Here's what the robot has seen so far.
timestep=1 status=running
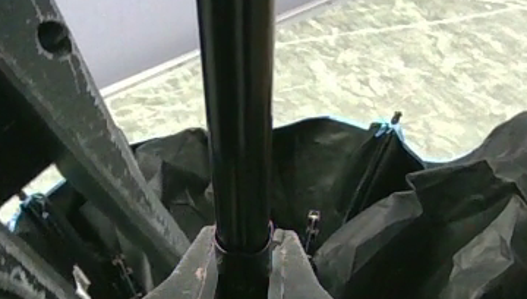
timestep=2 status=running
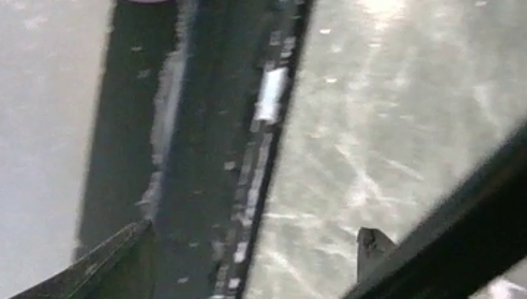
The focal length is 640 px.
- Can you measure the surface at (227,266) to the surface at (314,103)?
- About 4.3 inches apart.
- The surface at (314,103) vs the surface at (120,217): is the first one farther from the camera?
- no
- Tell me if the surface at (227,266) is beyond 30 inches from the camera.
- no
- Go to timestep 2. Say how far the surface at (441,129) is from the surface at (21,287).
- It comes to 12.1 inches.
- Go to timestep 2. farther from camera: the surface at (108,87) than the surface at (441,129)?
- yes
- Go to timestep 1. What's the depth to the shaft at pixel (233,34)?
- The shaft at pixel (233,34) sits about 3.0 inches away.
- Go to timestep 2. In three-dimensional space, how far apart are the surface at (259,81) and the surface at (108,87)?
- Roughly 4.0 inches in a straight line.
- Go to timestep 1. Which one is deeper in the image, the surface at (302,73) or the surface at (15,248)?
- the surface at (302,73)
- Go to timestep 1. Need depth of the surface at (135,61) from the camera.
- 29.9 inches, roughly.
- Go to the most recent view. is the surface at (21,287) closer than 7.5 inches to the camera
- no
